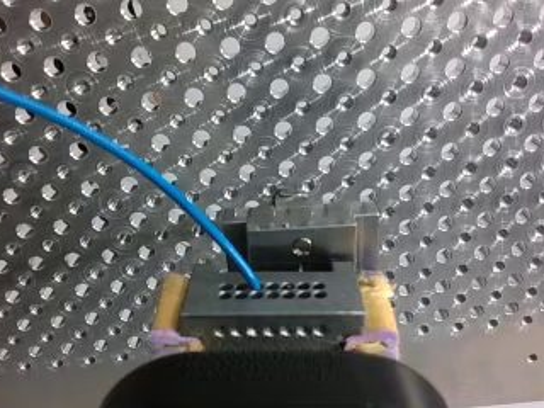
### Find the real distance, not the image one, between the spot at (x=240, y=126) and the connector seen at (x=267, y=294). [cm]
14.5

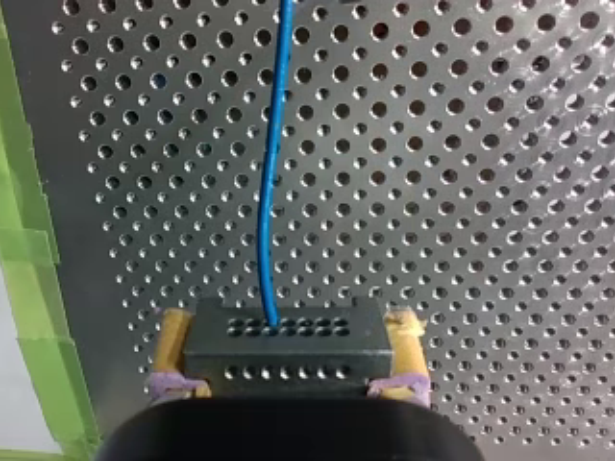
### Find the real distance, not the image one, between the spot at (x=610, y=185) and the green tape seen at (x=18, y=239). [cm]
35.9

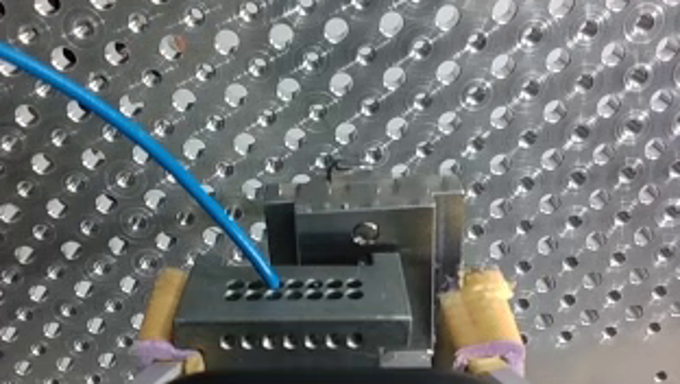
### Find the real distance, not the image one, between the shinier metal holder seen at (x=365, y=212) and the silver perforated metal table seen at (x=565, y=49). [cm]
15.1

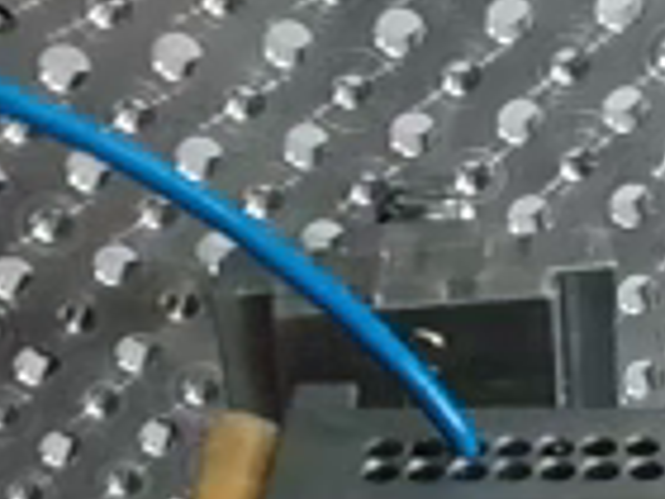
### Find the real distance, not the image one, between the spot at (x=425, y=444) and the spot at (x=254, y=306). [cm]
3.8

